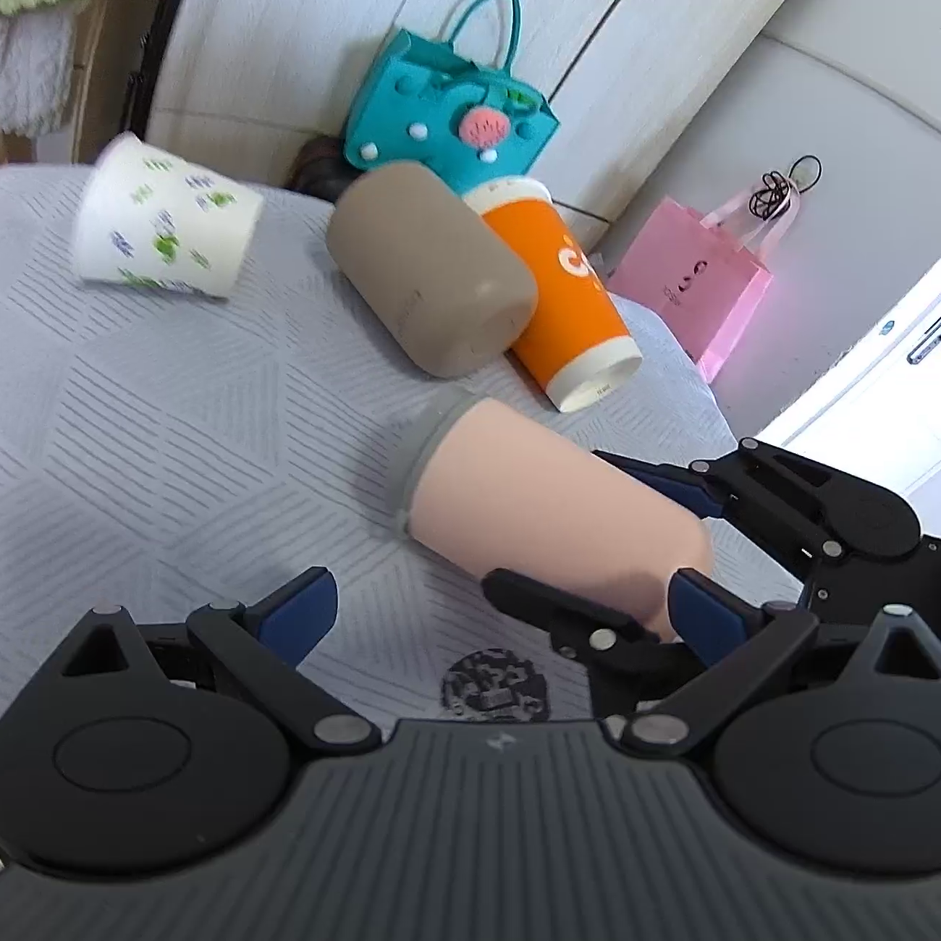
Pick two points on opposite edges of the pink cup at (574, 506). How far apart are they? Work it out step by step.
Physical size ≈ 4.6 cm
Opposite edges: (533, 578), (601, 460)
Apparent size = √((601 - 533)² + (578 - 460)²) = 136 px
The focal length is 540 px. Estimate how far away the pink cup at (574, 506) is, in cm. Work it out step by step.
Distance from the camera = focal length × physical size / apparent size = 540 × 4.6 / 136 = 18.3 cm
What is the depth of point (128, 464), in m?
0.166
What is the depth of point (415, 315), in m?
0.242
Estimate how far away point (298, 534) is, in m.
0.189
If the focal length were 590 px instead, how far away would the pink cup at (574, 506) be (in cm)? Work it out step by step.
Distance from the camera = focal length × physical size / apparent size = 590 × 4.6 / 136 = 20.0 cm
